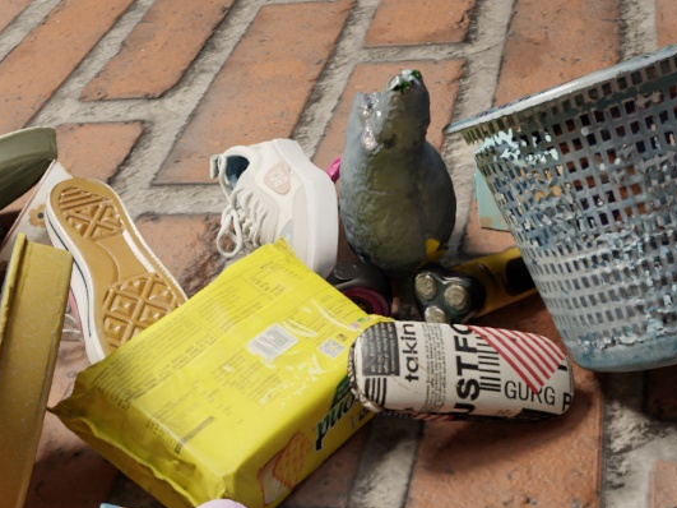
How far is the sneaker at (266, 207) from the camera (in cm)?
102.7
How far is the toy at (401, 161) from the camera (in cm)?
93.6
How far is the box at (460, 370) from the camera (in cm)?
79.5
